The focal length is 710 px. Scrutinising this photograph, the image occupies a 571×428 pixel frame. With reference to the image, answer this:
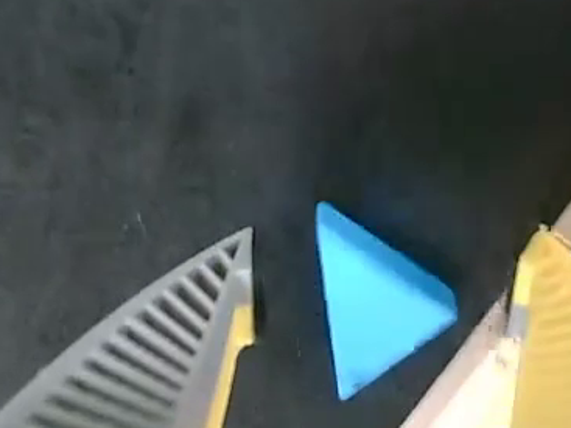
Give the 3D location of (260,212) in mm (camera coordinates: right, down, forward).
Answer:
(-5, 0, 132)

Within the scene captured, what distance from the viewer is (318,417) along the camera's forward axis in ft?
0.550

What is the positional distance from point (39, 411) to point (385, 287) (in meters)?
0.062

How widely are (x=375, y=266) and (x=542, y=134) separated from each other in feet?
0.119

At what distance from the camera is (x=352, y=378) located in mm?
143

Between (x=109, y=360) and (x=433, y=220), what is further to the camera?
(x=433, y=220)

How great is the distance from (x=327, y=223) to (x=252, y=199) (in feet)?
0.048

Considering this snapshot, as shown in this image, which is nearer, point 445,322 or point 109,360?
point 109,360

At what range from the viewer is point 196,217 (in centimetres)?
13.4

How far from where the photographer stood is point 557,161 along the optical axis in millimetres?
119

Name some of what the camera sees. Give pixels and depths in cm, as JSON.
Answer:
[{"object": "blue triangle", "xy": [380, 302], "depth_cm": 13.0}]

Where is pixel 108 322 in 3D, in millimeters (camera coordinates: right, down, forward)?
(-25, 15, 103)

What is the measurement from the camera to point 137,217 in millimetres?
135

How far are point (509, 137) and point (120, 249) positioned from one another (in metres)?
0.076

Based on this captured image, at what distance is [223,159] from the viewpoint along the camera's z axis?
12.5cm

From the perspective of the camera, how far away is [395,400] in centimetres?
16.2

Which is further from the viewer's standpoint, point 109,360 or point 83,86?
point 83,86

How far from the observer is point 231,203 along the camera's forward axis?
0.131 metres
